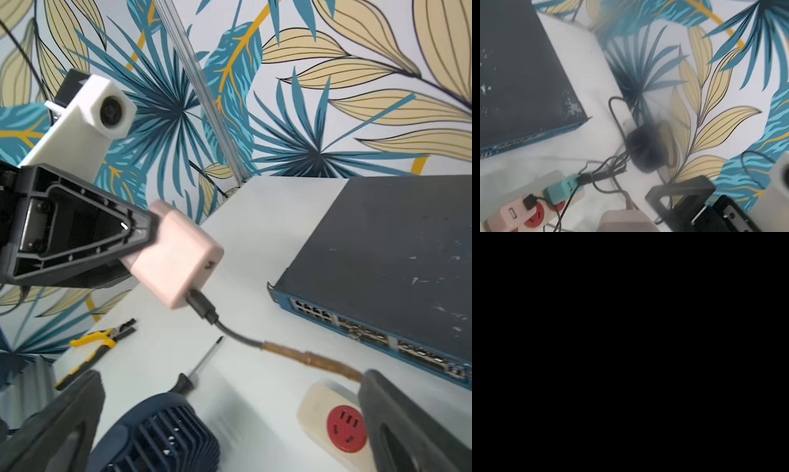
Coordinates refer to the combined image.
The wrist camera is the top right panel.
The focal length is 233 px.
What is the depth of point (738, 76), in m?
0.65
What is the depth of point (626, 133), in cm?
69.4
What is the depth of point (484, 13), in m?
0.40
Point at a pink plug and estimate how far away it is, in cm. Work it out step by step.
Pixel: (504, 219)
Opposite edges: (506, 204), (519, 226)
Apparent size = √((519 − 506)² + (226 − 204)²) = 26 px
True size ≈ 2.8 cm
Distance = focal length × true size ÷ apparent size = 233 × 2.8 ÷ 26 = 25.1 cm
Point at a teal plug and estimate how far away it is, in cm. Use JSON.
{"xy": [561, 189], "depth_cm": 33.1}
